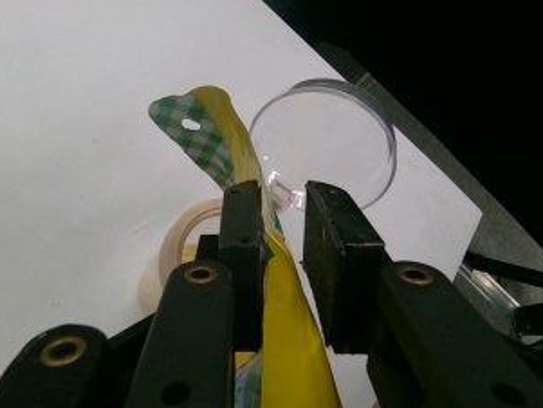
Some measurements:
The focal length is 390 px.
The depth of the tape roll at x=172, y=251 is 210 millimetres.
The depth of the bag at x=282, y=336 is 79 millimetres.
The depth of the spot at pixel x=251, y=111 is 397 millimetres.
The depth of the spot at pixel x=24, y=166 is 279 millimetres.
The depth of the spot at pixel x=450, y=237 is 445 millimetres.
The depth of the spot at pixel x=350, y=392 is 324 millimetres.
